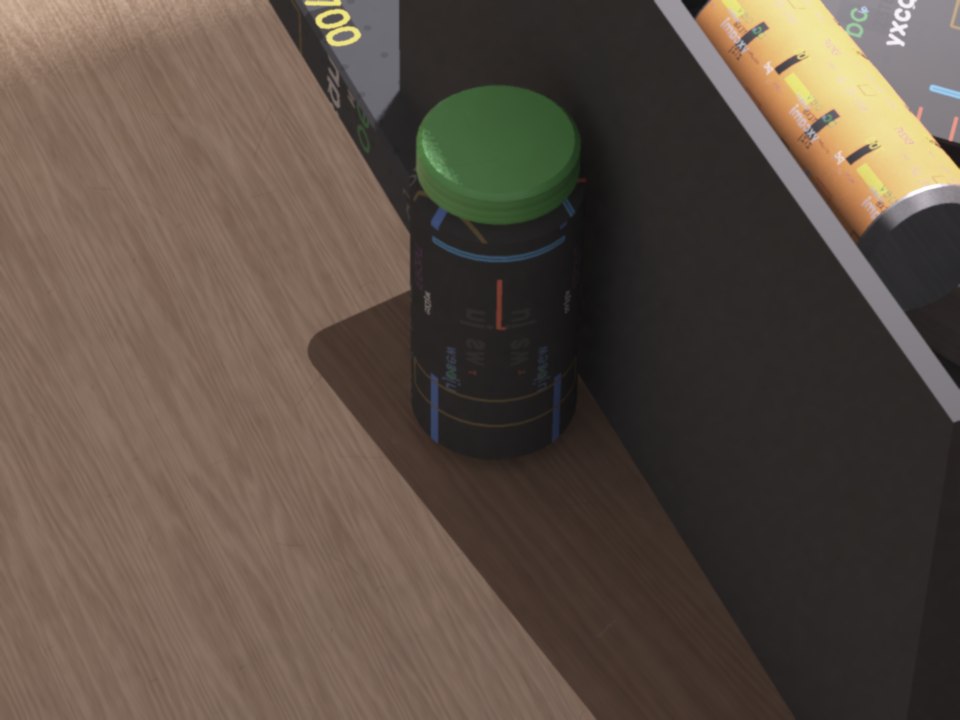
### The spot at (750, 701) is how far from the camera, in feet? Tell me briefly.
4.2ft or so.

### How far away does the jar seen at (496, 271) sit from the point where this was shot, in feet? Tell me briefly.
Somewhere near 4.1ft.

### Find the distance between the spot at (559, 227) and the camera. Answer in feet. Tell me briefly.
I'd say 4.1ft.

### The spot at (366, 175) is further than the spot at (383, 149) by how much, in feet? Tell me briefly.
I'd say 4.1ft.

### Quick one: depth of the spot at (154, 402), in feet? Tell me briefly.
It's 8.3ft away.

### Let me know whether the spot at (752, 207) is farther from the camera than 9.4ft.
No

